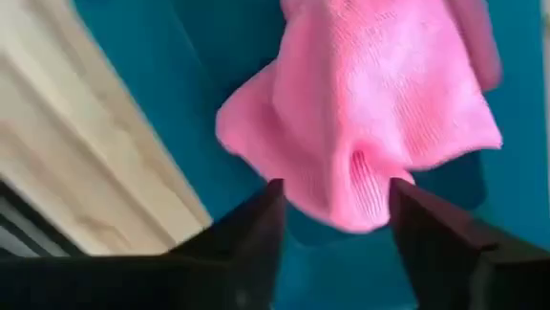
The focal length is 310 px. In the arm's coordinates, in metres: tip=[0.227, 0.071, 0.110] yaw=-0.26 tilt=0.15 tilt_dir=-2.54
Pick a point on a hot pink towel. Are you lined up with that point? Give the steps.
Hot pink towel: at (371, 90)
Spot straight below the gripper: (341, 148)
Error right in the image ≈ 0.012 m
Error up in the image ≈ 0.025 m
Image right, in the arm's axes = (cos(yaw), sin(yaw)) = (cos(-0.26), sin(-0.26)) = (0.966, -0.257)
Image up, in the arm's axes = (-sin(yaw), cos(yaw)) = (0.257, 0.966)
Move = error right * image right + error up * image up = 0.012 * (0.966, -0.257) + 0.025 * (0.257, 0.966) = (0.018, 0.021) m
New position = tip + move = (0.227, 0.071) + (0.018, 0.021) = (0.245, 0.092) m
Length of the move = sqrt(0.018^2 + 0.021^2) = 0.028 m
Lined up (within 0.02 m)? 0.028 >= 0.02, so no
